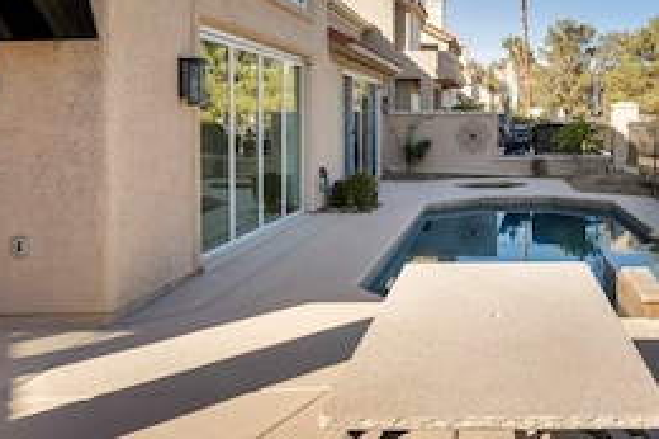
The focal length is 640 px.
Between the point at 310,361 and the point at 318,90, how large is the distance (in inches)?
302

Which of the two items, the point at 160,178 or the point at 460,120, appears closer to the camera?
the point at 160,178

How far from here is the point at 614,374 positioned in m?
2.52

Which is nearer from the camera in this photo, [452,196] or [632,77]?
[452,196]

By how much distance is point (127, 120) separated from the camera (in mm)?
6612

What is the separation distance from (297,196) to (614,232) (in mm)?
5968

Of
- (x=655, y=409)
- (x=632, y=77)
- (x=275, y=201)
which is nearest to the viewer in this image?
(x=655, y=409)

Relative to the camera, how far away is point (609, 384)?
2442 millimetres

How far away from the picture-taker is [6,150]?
652 centimetres

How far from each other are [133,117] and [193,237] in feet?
5.87

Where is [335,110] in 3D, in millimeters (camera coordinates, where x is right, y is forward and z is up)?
(253, 13696, 2330)

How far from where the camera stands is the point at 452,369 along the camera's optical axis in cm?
275

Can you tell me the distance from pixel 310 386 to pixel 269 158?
237 inches

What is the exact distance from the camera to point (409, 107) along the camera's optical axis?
2428 centimetres

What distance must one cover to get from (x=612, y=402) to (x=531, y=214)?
1216 centimetres

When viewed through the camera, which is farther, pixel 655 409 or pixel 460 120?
pixel 460 120

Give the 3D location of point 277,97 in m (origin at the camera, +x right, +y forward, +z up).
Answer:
(-0.71, 10.59, 1.98)

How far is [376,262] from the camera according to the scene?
337 inches

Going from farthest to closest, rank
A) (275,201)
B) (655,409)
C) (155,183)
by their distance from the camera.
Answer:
(275,201) > (155,183) > (655,409)

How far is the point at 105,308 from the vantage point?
656 centimetres

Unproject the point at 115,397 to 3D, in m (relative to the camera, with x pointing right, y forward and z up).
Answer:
(-1.31, 5.04, -1.13)

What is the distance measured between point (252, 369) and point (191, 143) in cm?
331

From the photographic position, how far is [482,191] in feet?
50.6
